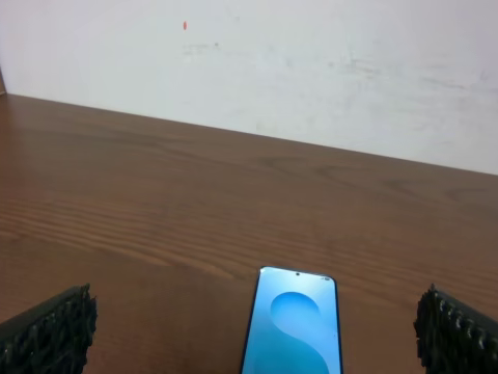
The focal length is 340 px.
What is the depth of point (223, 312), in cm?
28.8
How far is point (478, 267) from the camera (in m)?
0.38
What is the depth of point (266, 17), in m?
0.52
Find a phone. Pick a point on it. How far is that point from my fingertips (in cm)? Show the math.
Where the fingertips would meet: pixel (255, 306), depth ≈ 9.5 cm
Phone: pixel (294, 341), depth ≈ 26.3 cm
Forward = object depth - fingertip depth = 26.3 - 9.5 = 16.8 cm
Right of the fingertips ≈ 2.9 cm
Down from the fingertips ≈ 8.6 cm
Straight-line distance = √(forward² + right² + down²) = √(16.8² + 2.9² + 8.6²) = 19.1 cm
